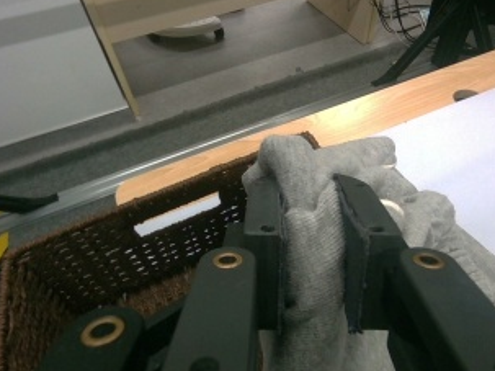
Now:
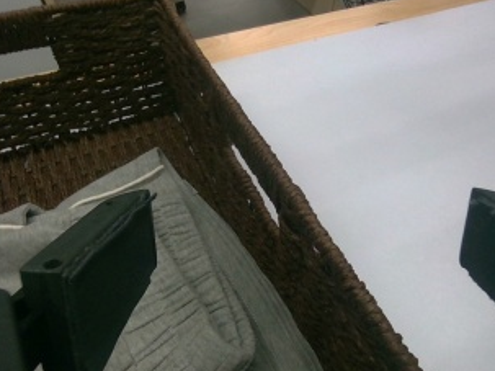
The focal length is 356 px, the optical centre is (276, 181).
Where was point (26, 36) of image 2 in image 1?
[204, 188]
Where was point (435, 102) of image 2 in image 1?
out of view
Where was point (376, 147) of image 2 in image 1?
[488, 247]
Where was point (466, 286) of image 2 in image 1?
out of view
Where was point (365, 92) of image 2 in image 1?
[464, 182]
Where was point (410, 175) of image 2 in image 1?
out of view
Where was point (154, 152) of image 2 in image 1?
hidden
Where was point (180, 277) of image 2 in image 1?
out of view
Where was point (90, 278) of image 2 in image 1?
on the gripper
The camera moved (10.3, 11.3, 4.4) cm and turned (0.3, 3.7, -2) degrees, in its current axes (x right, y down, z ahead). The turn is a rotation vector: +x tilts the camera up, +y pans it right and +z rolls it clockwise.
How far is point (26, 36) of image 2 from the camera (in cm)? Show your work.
Same point in image 1: (204, 188)
Lens distortion: small
Without the rotation = (204, 188) rotated by (-0.3, -3.7, 2) degrees = (179, 187)
Shift in x = 179 - 26 = 153 px
Pixels from centre = 179 - 276 = -97 px
Depth = (focal length * move right - pixels from centre * move ahead) / shift = (356 * 10.3 - (-97) * 4.4) / 153 = (3666.8 - (-426.8)) / 153 = 4093.6 / 153 = 26.8 cm
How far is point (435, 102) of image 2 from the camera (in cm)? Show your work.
Same point in image 1: out of view, so can't triangulate
Estimated depth ~ 39.7 cm
